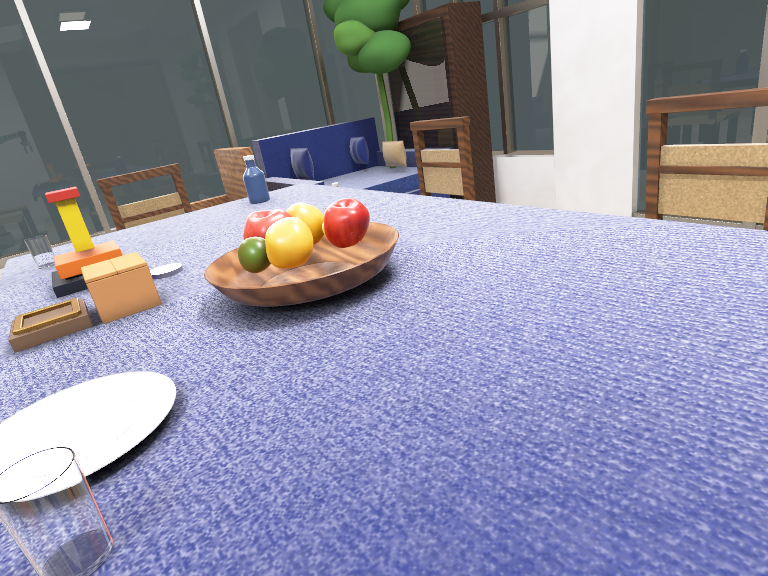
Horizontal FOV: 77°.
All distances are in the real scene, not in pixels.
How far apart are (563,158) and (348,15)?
6.896 ft

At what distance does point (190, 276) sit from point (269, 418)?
0.818 metres

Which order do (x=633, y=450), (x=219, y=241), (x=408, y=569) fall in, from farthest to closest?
(x=219, y=241) → (x=633, y=450) → (x=408, y=569)

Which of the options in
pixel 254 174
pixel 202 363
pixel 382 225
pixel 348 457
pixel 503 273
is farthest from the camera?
pixel 254 174

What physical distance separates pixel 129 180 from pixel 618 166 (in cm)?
326.2

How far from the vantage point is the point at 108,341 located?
992 millimetres

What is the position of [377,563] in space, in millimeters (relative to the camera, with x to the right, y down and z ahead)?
(-6, 240, 417)

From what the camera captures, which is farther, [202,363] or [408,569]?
[202,363]

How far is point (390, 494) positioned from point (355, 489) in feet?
0.128

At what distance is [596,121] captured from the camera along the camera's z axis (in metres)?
3.477

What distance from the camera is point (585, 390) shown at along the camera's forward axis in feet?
1.933

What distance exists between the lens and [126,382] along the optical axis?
0.774 m

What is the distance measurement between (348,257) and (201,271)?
46.0cm

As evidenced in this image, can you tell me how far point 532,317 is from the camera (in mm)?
786

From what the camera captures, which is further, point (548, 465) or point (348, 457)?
point (348, 457)

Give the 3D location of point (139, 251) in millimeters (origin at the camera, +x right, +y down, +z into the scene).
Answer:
(-889, -133, 1744)

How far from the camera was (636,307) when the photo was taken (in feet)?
2.492

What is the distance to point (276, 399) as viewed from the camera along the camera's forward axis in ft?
2.246

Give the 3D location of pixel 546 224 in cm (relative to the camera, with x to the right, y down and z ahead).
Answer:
(42.0, -16.4, 123.9)

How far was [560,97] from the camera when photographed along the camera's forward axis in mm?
3645

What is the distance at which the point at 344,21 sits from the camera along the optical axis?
13.061 ft

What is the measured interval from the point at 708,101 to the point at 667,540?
171.4 centimetres

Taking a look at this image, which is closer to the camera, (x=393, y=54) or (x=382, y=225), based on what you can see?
(x=382, y=225)
